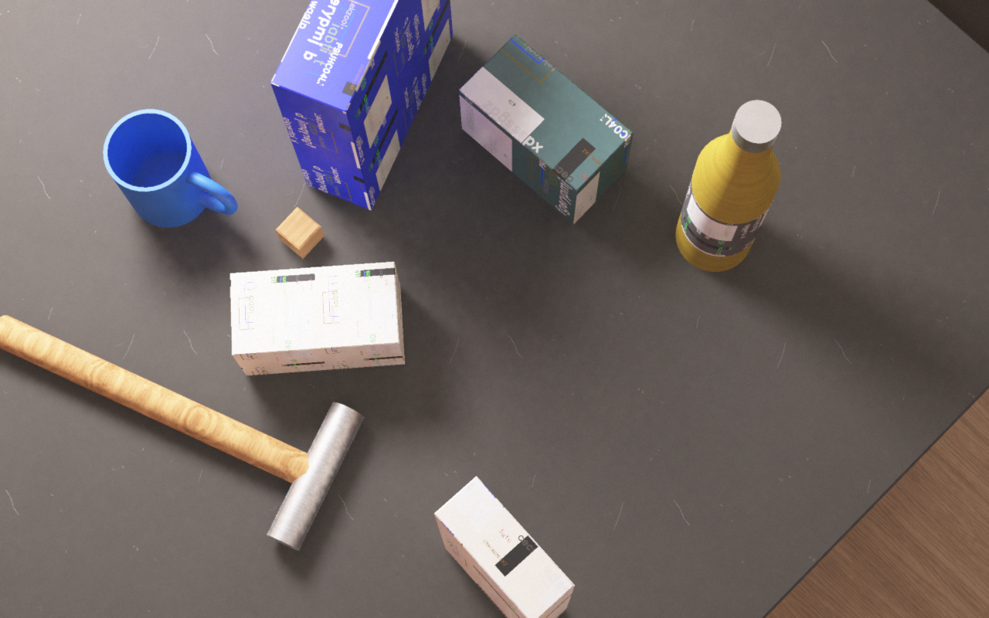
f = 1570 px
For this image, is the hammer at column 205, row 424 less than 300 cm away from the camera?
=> Yep.
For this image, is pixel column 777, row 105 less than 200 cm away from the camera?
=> Yep.
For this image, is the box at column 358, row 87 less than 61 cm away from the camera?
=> Nope.
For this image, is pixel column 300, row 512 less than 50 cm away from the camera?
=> Nope.
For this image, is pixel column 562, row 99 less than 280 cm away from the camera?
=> Yep.
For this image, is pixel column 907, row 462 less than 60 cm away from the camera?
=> Nope.
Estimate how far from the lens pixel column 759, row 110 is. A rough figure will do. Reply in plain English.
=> The estimated depth of pixel column 759, row 110 from the camera is 101 cm.
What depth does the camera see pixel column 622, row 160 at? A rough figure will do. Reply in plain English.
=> From the viewpoint of this photo, pixel column 622, row 160 is 121 cm away.
